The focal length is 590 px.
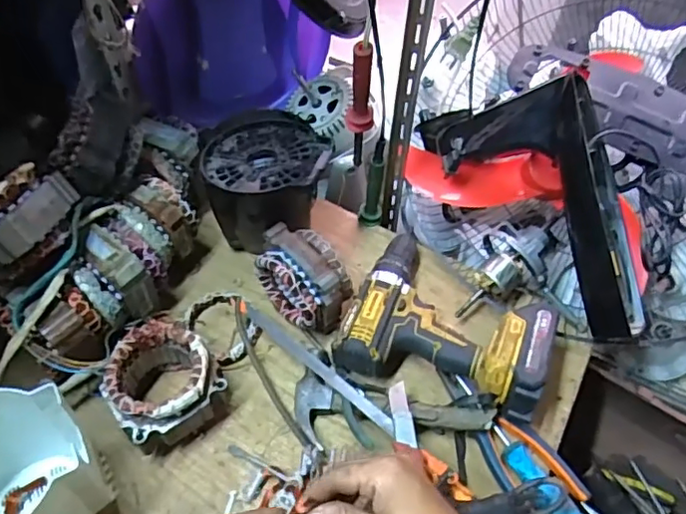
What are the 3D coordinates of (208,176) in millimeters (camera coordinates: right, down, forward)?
(-141, -84, 619)

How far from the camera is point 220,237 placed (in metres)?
0.755

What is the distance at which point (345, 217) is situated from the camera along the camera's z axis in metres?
0.777

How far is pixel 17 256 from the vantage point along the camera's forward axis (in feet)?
1.816

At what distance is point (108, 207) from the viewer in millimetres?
641

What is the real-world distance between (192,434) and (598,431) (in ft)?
1.851

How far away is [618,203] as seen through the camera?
68.7cm

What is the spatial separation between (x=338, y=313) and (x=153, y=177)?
263mm

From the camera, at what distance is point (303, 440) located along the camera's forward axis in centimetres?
60.4

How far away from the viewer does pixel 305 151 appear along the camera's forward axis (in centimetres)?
64.6

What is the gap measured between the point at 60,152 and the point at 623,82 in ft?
2.131

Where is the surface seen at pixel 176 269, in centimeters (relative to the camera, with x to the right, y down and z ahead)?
(-20.1, 1.5, 71.6)

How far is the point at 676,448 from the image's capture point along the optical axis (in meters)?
0.799

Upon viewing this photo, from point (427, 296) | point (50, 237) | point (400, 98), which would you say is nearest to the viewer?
point (50, 237)

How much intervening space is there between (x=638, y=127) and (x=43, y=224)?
0.663m

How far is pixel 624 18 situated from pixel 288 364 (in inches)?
23.77

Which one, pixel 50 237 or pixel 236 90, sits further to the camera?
pixel 236 90

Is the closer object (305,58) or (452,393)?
(452,393)

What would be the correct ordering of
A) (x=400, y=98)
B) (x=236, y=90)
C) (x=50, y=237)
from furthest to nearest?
(x=236, y=90)
(x=400, y=98)
(x=50, y=237)

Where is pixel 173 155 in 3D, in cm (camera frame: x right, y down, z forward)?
(-19.9, -11.9, 69.5)

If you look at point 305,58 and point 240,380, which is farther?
point 305,58

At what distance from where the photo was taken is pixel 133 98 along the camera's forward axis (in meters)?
0.757

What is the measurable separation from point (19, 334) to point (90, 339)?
0.070 metres
